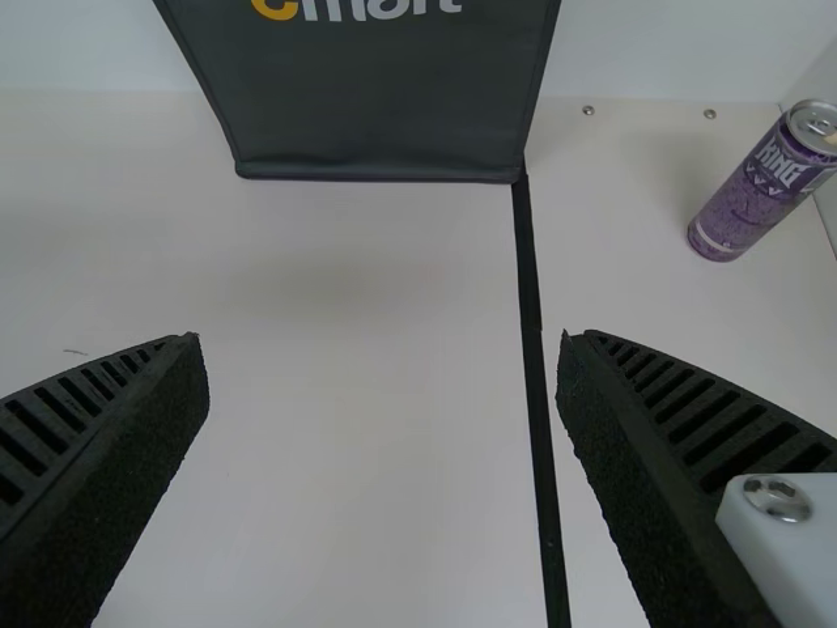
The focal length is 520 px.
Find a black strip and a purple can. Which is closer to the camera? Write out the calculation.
Black strip: at (534, 353), depth ≈ 46.0 cm
Purple can: at (765, 183), depth ≈ 40.4 cm
Comparison: 40.4 < 46.0
Answer: purple can
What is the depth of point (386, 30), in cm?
38.0
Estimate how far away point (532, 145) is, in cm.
56.0
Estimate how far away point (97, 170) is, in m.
0.540
